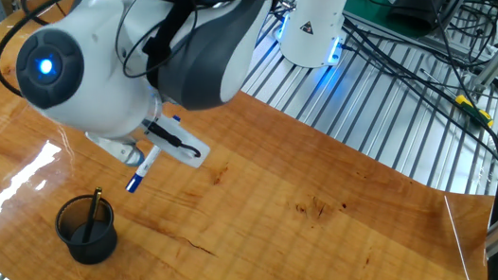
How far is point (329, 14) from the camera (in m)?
1.004
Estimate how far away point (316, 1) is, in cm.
98.1
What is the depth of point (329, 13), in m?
1.002
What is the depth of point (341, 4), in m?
0.994
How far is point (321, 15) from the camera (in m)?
1.006
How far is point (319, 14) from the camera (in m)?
1.005
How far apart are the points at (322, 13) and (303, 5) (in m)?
0.051
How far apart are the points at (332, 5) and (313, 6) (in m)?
0.043
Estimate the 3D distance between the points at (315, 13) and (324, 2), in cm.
3.8
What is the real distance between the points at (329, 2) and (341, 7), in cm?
4.3
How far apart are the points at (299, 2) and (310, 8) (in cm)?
4.2
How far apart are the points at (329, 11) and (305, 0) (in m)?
0.062
